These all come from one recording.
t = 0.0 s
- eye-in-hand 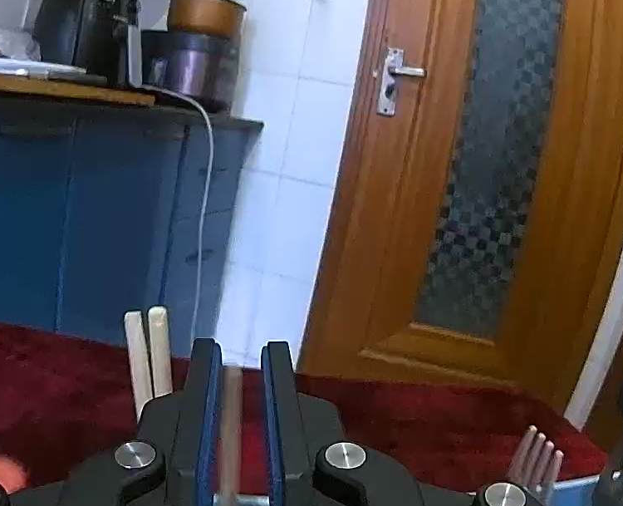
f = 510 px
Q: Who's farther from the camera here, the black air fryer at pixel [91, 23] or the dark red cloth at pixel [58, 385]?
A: the black air fryer
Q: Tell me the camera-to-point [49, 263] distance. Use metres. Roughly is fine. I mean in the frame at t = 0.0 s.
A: 0.79 m
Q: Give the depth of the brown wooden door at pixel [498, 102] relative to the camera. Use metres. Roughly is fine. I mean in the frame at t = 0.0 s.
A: 1.27 m
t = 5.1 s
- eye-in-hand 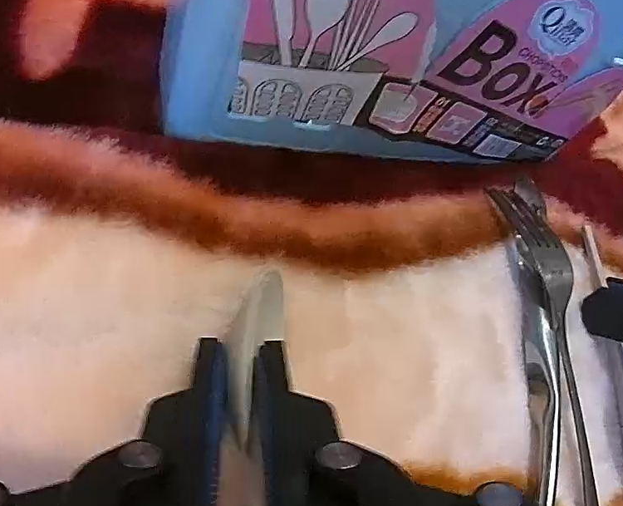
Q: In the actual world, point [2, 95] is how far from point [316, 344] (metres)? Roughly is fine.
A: 0.13 m
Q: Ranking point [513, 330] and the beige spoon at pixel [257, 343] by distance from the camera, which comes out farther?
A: point [513, 330]
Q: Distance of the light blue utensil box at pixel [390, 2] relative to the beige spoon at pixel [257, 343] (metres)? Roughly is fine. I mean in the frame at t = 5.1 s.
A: 0.09 m
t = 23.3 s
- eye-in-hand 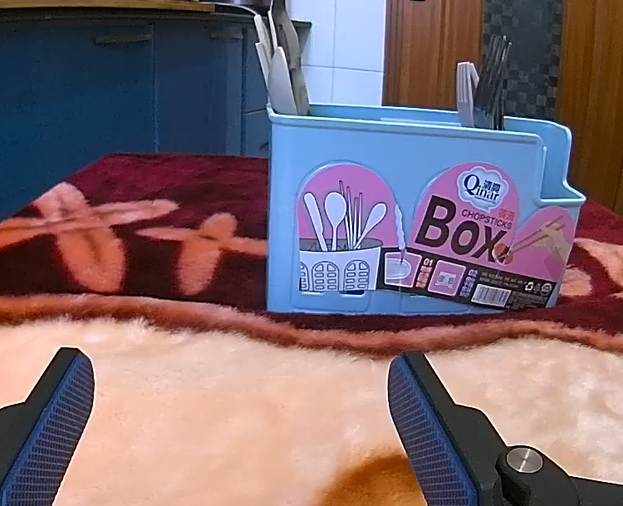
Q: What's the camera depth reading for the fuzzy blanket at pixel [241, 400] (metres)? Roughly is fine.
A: 0.20 m
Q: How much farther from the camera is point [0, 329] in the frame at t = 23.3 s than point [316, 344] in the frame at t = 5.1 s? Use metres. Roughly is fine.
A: 0.08 m
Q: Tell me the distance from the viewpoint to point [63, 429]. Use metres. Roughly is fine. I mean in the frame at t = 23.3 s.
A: 0.09 m
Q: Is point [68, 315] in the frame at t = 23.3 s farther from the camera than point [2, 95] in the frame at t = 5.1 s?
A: yes
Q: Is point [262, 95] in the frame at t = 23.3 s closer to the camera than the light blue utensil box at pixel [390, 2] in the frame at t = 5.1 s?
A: no
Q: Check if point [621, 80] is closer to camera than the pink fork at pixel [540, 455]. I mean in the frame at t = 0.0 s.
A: no
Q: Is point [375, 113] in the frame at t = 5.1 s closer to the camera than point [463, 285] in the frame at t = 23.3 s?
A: yes
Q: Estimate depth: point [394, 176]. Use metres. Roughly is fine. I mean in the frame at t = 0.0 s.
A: 1.34 m
